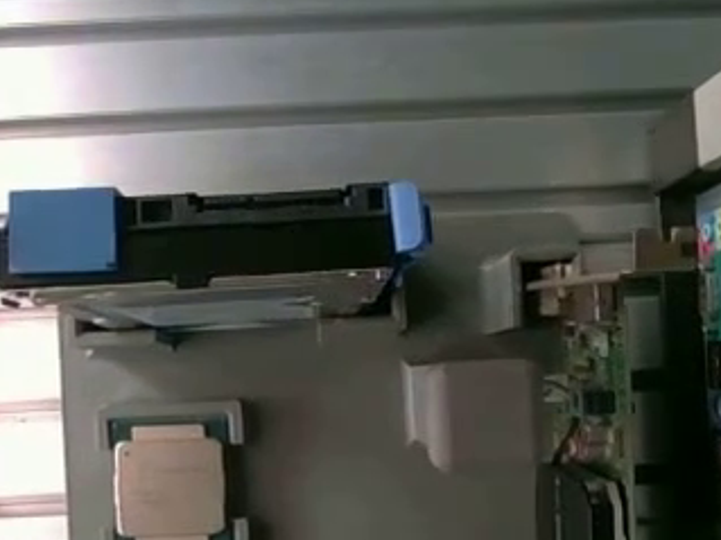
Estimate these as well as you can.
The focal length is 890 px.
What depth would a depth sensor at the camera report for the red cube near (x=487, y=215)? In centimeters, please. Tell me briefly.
This photo doesn't show any red cube.
